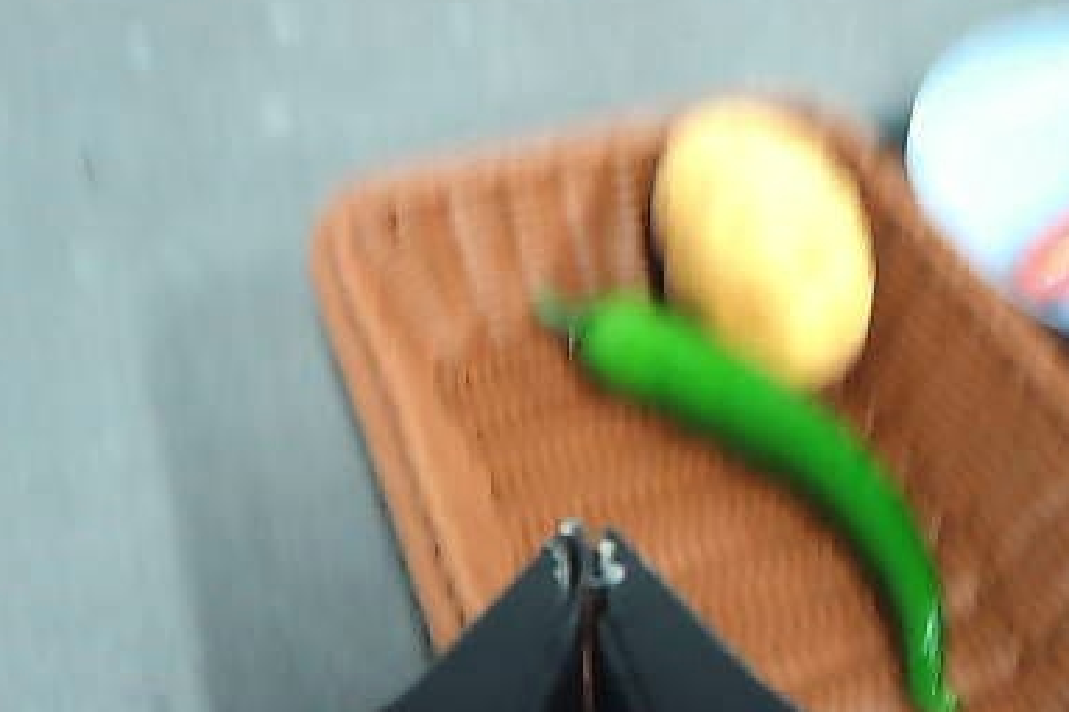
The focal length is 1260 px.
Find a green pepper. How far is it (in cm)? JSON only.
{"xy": [637, 344], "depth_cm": 39.0}
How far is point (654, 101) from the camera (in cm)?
55.5
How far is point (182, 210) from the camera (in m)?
0.49
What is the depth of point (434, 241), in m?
0.41
